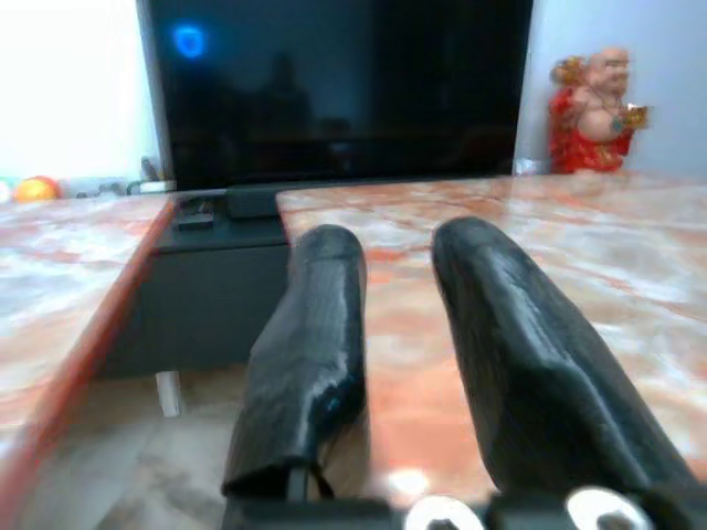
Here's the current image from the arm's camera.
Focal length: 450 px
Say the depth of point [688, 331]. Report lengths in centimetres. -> 36.4
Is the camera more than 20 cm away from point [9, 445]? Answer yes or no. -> yes
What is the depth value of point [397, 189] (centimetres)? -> 87.3
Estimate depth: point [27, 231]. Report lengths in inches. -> 23.5
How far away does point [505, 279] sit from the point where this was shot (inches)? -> 2.8
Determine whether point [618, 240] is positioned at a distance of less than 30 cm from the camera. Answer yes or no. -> no
